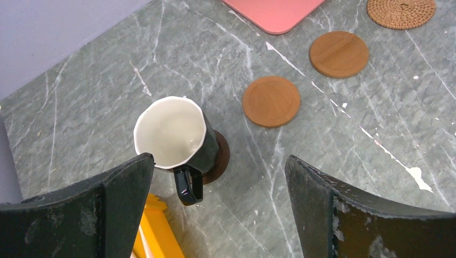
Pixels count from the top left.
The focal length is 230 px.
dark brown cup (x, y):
x=171, y=134
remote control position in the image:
not in this picture
